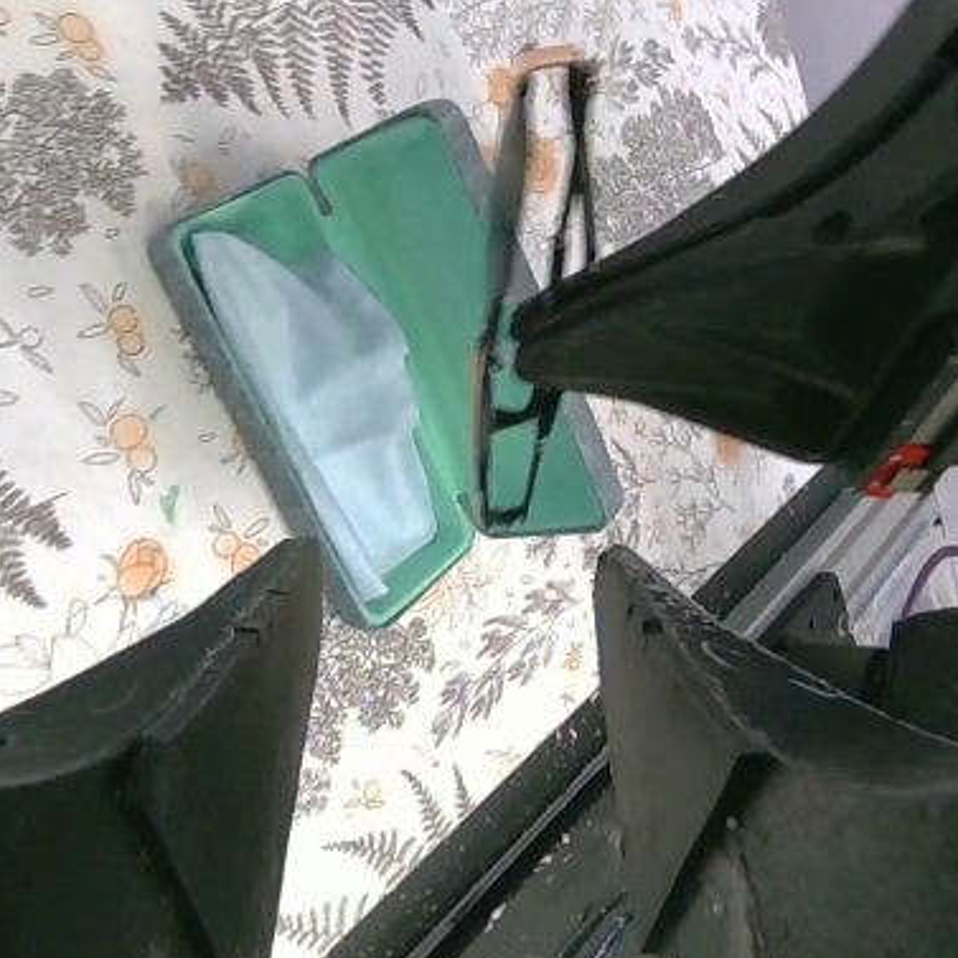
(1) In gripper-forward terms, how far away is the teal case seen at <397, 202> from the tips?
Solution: roughly 202 millimetres
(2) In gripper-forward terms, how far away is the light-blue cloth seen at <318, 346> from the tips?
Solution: roughly 171 millimetres
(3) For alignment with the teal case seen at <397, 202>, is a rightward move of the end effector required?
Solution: no
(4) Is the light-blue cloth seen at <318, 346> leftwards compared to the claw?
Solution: yes
